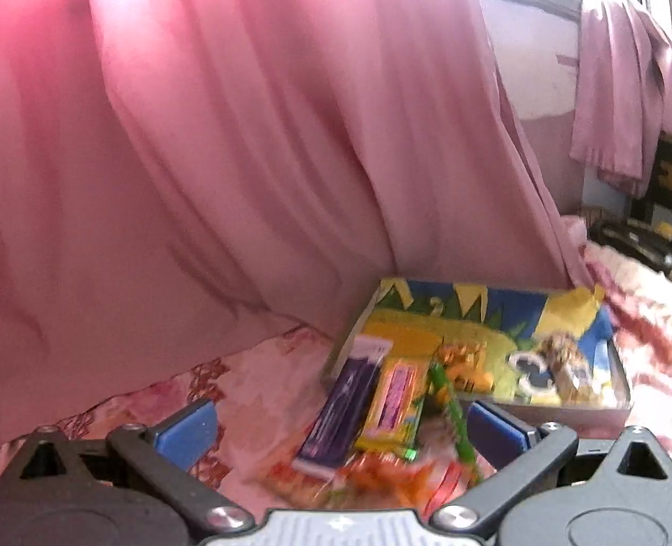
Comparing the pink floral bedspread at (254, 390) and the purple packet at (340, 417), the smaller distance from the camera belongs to the purple packet.
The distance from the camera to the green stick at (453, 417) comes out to 0.339 m.
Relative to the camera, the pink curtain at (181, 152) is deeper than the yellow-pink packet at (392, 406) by 0.084 m.
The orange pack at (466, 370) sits 0.424 m from the camera.
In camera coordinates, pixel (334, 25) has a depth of 0.434 m.
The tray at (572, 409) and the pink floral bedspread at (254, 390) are 0.350 m apart.
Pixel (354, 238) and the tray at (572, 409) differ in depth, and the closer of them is the tray at (572, 409).
